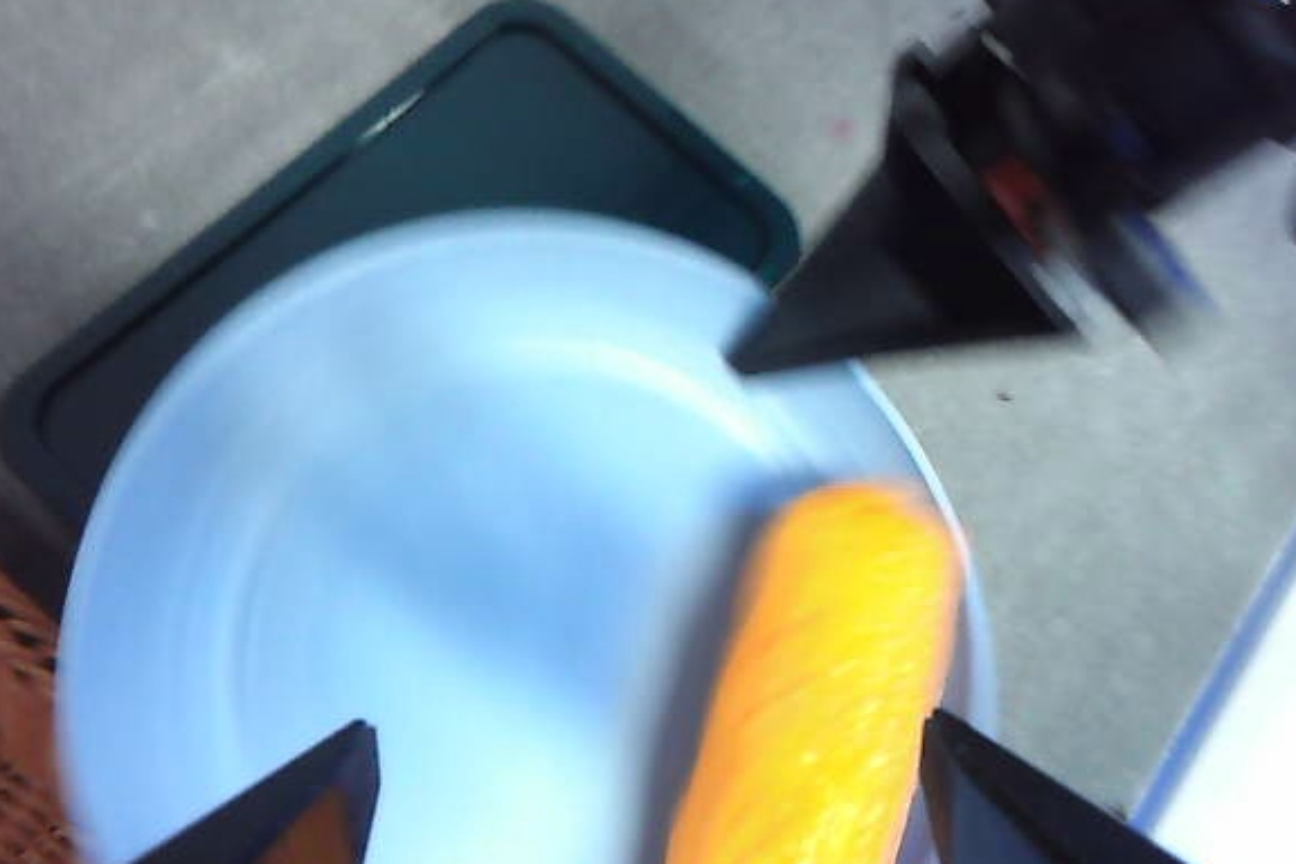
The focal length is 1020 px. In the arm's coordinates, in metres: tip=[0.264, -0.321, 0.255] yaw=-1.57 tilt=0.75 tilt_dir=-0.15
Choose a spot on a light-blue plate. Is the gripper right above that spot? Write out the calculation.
Light-blue plate: at (444, 498)
Going straight down, the gripper lands at: (587, 825)
Error right in the picture ≈ -0.037 m
Error up in the picture ≈ 0.075 m
Picture right, in the arm's axes = (cos(yaw), sin(yaw)) = (cos(-1.57), sin(-1.57)) = (0.001, -1.000)
Picture up, in the arm's axes = (-sin(yaw), cos(yaw)) = (1.000, 0.001)
Move = error right × picture right + error up × picture up = -0.037 × (0.001, -1.000) + 0.075 × (1.000, 0.001) = (0.075, 0.037) m
Target = tip + move = (0.264, -0.321) + (0.075, 0.037) = (0.339, -0.284) m
Length of the move = √(0.075² + 0.037²) = 0.084 m
Lined up (within 0.02 m)? 0.084 ≥ 0.02, so no
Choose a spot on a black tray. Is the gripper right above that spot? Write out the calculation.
Black tray: at (518, 113)
Going straight down, the gripper lands at: (587, 825)
Error right in the picture ≈ -0.026 m
Error up in the picture ≈ 0.280 m
Picture right, in the arm's axes = (cos(yaw), sin(yaw)) = (cos(-1.57), sin(-1.57)) = (0.001, -1.000)
Picture up, in the arm's axes = (-sin(yaw), cos(yaw)) = (1.000, 0.001)
Move = error right × picture right + error up × picture up = -0.026 × (0.001, -1.000) + 0.280 × (1.000, 0.001) = (0.280, 0.026) m
Target = tip + move = (0.264, -0.321) + (0.280, 0.026) = (0.544, -0.295) m
Length of the move = √(0.280² + 0.026²) = 0.281 m
Lined up (within 0.02 m)? 0.281 ≥ 0.02, so no
